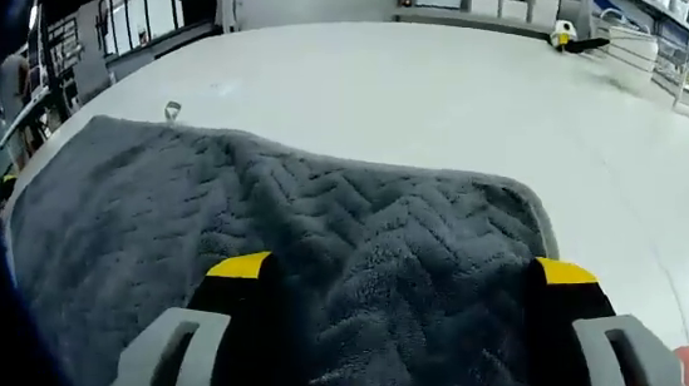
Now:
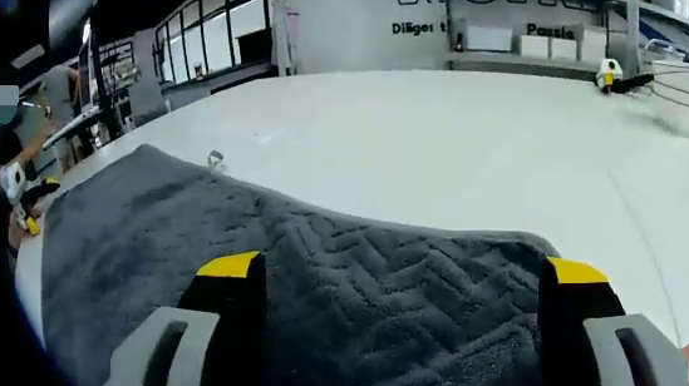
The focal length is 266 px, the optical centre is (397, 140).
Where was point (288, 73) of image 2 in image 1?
[232, 31]
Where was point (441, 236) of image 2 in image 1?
[423, 175]
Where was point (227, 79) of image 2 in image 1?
[171, 43]
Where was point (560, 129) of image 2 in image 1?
[517, 80]
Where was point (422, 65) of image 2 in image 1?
[370, 19]
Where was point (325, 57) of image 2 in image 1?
[270, 13]
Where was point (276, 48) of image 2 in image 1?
[221, 6]
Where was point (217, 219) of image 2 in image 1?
[189, 175]
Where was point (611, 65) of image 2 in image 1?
[566, 27]
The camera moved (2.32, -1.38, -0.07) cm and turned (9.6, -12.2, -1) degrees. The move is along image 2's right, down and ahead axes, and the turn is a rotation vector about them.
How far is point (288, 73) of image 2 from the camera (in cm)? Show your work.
Same point in image 1: (232, 31)
Lens distortion: too large to triangulate
Depth ≈ 254.7 cm
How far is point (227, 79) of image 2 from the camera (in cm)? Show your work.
Same point in image 1: (171, 43)
Lens distortion: too large to triangulate
Depth ≈ 210.4 cm
